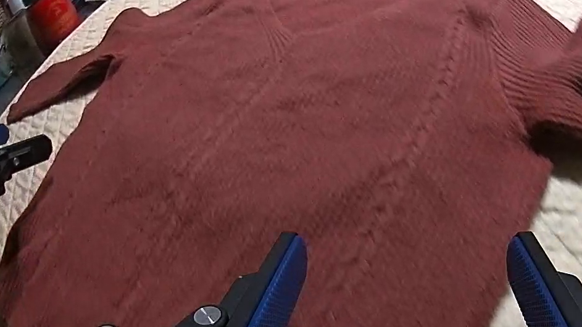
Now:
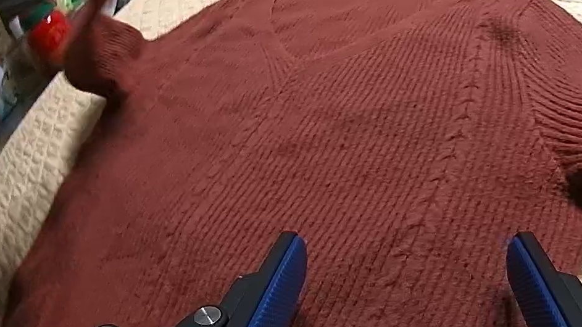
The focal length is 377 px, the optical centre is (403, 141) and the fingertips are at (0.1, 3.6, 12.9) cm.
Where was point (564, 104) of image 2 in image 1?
[527, 73]
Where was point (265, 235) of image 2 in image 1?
[267, 171]
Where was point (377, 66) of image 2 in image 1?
[367, 41]
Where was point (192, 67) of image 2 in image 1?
[195, 39]
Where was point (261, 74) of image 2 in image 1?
[262, 46]
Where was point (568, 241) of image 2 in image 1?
[528, 180]
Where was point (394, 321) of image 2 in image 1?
[379, 238]
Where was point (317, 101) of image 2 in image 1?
[314, 68]
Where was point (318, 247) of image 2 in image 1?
[314, 180]
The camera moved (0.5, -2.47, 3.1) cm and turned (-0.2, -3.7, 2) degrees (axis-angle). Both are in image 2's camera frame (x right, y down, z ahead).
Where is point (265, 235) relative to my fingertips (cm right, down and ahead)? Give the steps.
In image 1: (267, 171)
Lens distortion: noticeable, but triangulation still works here
Corrected for the turn = (267, 171) rotated by (0.2, 3.7, -2) degrees = (295, 173)
Parallax in y = 173 - 235 = -62 px
Pixels from centre = 173 - 141 = 32 px
Depth = (focal length × move down - pixels from centre × move ahead) / parallax = (377 × (-2.47) - 32 × 3.1) / (-62) = (-931.19 - 99.2) / (-62) = -1030.39 / (-62) = 16.6 cm
Right of the camera ≈ -6.5 cm
Down from the camera ≈ 4.4 cm
Offset = (right, down, depth) - fingertips = (-6.5, 4.4, 16.6) - (0.1, 3.6, 12.9) = (-6.6, 0.8, 3.7) cm
Between the fingers? no
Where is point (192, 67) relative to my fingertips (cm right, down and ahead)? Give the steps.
In image 1: (195, 39)
Lens distortion: too large to triangulate
Depth ≈ 26.4 cm
Right of the camera ≈ -16.9 cm
Down from the camera ≈ -6.0 cm
Offset = (right, down, depth) - fingertips = (-16.9, -6.0, 26.4) - (0.1, 3.6, 12.9) = (-17.0, -9.6, 13.5) cm
Between the fingers? no
